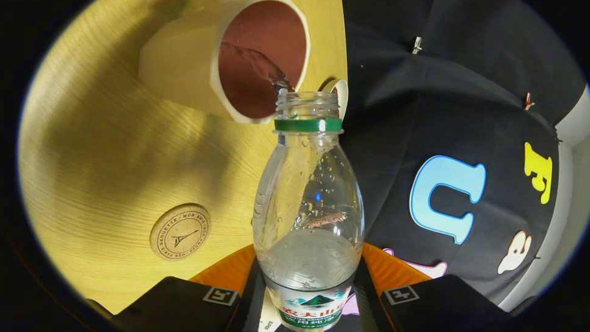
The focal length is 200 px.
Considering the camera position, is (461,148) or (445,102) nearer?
(461,148)

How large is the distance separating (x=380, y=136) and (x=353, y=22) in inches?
25.37

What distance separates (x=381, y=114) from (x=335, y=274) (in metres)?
0.72

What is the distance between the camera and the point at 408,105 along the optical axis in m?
0.66

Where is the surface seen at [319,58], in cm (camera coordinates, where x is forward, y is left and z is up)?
(45.1, -5.8, 32.2)

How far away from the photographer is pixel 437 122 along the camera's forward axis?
596 millimetres

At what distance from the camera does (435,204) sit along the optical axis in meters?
0.51

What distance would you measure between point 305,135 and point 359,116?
683 millimetres

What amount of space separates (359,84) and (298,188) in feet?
2.69

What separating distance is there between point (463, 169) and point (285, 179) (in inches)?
28.23

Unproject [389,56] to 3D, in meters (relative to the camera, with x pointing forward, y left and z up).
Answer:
(0.709, -0.421, 0.577)

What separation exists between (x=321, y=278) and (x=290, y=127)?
90mm

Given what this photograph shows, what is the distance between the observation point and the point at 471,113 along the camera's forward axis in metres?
0.56

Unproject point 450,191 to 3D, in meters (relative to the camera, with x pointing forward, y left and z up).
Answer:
(0.508, -0.504, -0.101)

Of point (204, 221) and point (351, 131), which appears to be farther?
point (351, 131)

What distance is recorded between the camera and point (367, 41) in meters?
0.72

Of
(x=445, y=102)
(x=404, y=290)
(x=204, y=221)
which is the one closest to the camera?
(x=404, y=290)

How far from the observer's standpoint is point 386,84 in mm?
717

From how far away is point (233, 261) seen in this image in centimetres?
10.9

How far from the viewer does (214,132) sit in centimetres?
25.7

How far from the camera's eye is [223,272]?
0.311 feet

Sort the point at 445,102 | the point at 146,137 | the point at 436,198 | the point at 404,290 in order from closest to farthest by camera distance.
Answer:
the point at 404,290 → the point at 146,137 → the point at 436,198 → the point at 445,102
